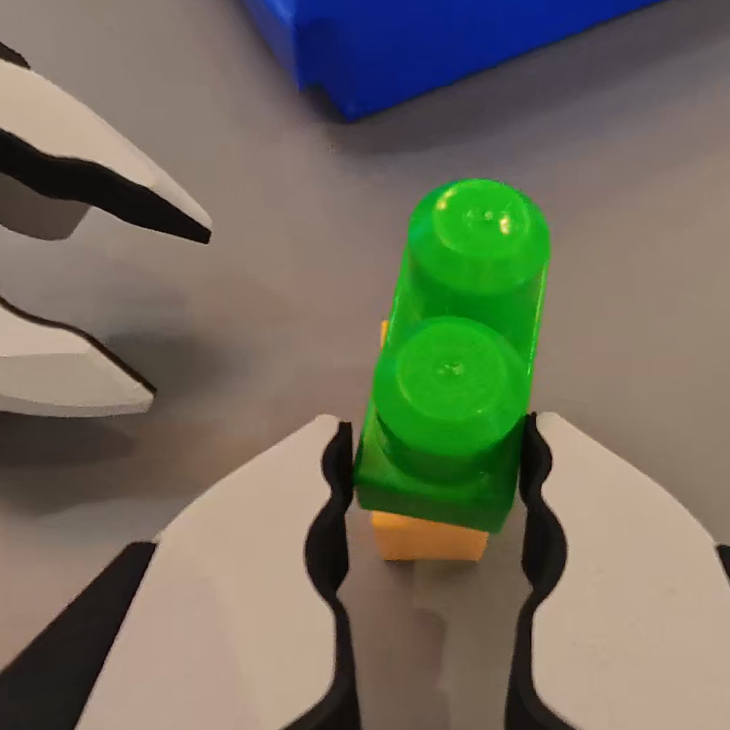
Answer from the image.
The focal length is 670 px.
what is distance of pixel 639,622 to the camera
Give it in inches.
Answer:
2.9in
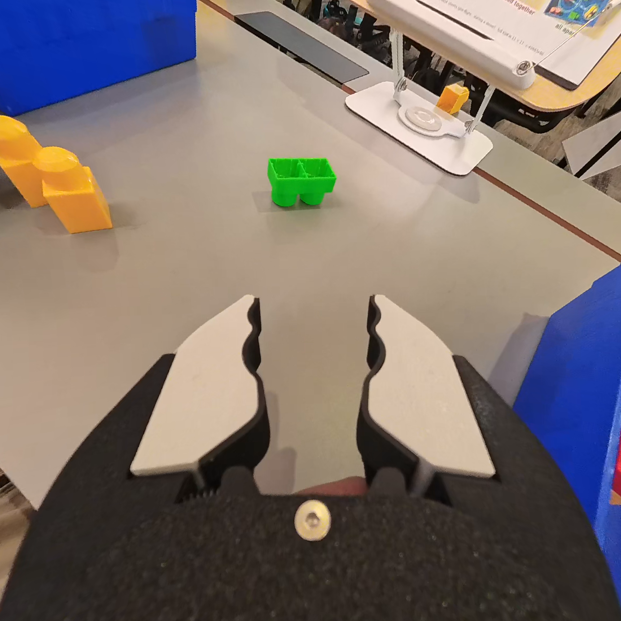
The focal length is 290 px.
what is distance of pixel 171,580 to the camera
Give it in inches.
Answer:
1.6in
